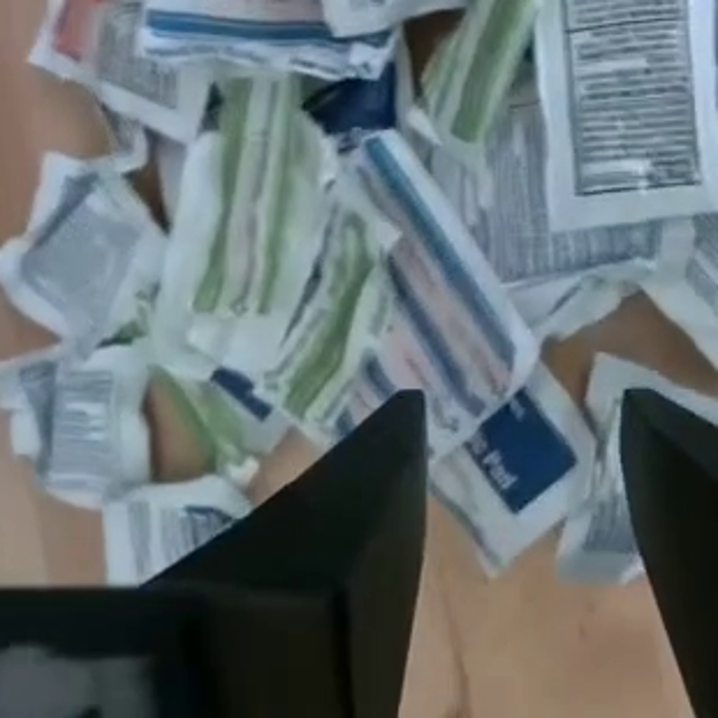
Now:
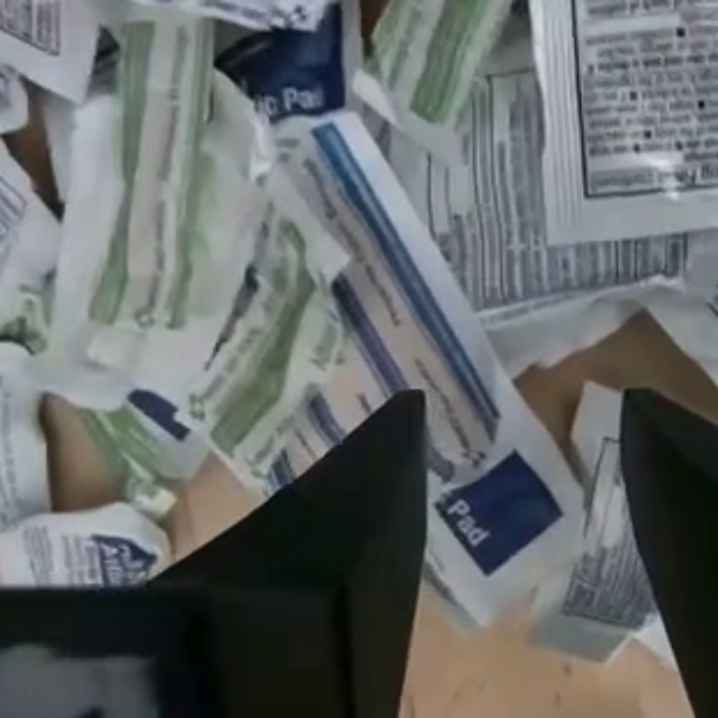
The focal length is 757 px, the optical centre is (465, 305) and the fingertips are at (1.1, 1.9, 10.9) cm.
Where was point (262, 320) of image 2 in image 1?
[327, 302]
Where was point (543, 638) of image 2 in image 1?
[569, 572]
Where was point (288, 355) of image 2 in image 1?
[348, 327]
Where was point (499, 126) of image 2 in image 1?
[516, 143]
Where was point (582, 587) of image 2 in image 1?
[600, 528]
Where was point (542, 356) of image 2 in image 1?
[558, 327]
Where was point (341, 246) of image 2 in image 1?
[392, 226]
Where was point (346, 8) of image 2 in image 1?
[399, 65]
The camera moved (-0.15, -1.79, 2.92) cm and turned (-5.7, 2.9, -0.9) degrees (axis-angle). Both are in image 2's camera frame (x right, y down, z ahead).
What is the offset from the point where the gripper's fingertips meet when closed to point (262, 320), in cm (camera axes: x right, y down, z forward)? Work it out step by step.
Same point in image 1: (327, 302)
Lens distortion: small
Corrected for the turn = (327, 302) rotated by (5.7, -2.9, 0.9) degrees = (287, 223)
Disparity in y = 223 - 320 = -97 px
Pixels from centre = 223 - 305 = -82 px
Depth = (focal length * move down - pixels from centre * move ahead) / disparity = (757 * (-1.79) - (-82) * 2.92) / (-97) = (-1355.03 - (-239.44)) / (-97) = -1115.59 / (-97) = 11.5 cm
Right of the camera = (x - centre x) * depth / focal length = (262 - 465) * 11.5 / 757 = -3.1 cm
Down from the camera = (y - centre y) * depth / focal length = (320 - 305) * 11.5 / 757 = 0.2 cm
Offset = (right, down, depth) - fingertips = (-3.1, 0.2, 11.5) - (1.1, 1.9, 10.9) = (-4.2, -1.7, 0.6) cm
Between the fingers? maybe
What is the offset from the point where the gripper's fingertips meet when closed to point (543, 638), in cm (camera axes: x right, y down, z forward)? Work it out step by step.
Same point in image 1: (569, 572)
Lens distortion: small
Corrected for the turn = (569, 572) rotated by (5.7, -2.9, 0.9) degrees = (524, 490)
Disparity in y = 490 - 638 = -148 px
Pixels from centre = 490 - 305 = 185 px
Depth = (focal length * move down - pixels from centre * move ahead) / disparity = (757 * (-1.79) - 185 * 2.92) / (-148) = (-1355.03 - 540.2) / (-148) = -1895.23 / (-148) = 12.8 cm
Right of the camera = (x - centre x) * depth / focal length = (543 - 465) * 12.8 / 757 = 1.3 cm
Down from the camera = (y - centre y) * depth / focal length = (638 - 305) * 12.8 / 757 = 5.6 cm
Offset = (right, down, depth) - fingertips = (1.3, 5.6, 12.8) - (1.1, 1.9, 10.9) = (0.2, 3.7, 1.9) cm
Between the fingers? no
